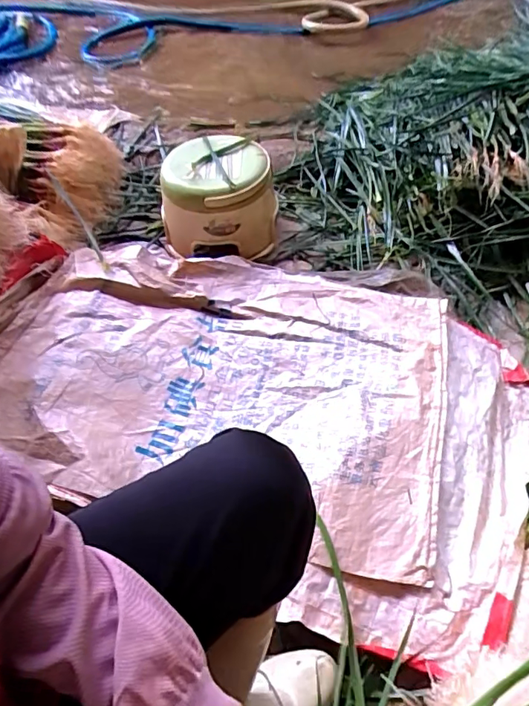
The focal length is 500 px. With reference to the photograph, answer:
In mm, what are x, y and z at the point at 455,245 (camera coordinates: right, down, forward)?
(436, -246, 1142)

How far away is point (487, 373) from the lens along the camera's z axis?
3.027ft

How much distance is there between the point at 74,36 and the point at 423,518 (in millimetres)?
2477

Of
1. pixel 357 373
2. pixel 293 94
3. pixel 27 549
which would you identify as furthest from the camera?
pixel 293 94

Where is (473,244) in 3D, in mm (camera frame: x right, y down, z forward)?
(468, -244, 1116)

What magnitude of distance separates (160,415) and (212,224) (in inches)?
16.99

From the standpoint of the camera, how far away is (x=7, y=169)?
3.968 feet

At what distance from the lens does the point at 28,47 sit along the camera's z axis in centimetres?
206.5

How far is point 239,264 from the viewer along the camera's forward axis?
3.494ft

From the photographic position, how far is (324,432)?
821 millimetres

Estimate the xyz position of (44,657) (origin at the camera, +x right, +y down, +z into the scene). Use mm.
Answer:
(-149, 205, 337)

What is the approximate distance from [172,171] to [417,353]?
2.213ft

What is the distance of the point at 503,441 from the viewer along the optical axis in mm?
834

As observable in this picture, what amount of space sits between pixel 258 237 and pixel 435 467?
2.098 ft

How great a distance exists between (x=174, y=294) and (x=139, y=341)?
0.422 ft

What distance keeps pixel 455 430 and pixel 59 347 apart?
72.3cm

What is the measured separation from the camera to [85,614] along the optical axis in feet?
1.130

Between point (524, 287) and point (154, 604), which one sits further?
point (524, 287)

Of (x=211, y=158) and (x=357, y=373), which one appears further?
(x=211, y=158)

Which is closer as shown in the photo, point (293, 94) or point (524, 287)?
point (524, 287)

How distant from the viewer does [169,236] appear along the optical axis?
119.1cm

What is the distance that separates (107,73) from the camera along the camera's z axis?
1.908 meters

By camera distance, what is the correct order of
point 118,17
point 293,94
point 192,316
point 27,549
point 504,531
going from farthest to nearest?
point 118,17, point 293,94, point 192,316, point 504,531, point 27,549
